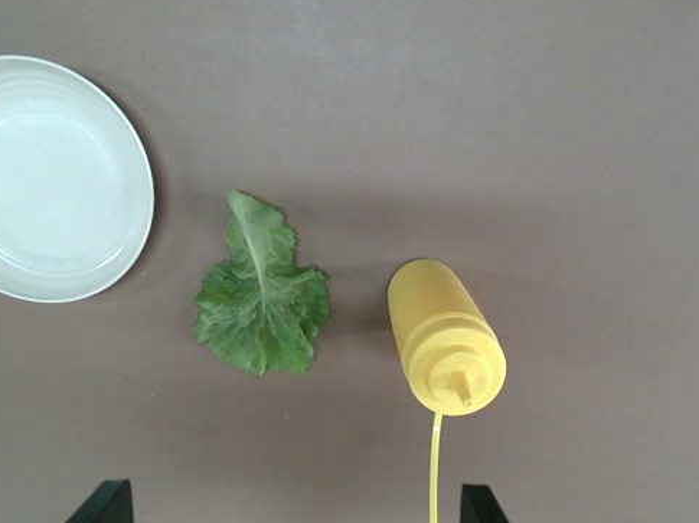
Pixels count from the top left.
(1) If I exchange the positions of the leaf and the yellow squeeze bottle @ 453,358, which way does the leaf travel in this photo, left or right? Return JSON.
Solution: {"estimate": "right"}
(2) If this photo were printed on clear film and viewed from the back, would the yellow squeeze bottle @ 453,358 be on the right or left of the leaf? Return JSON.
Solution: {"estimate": "left"}
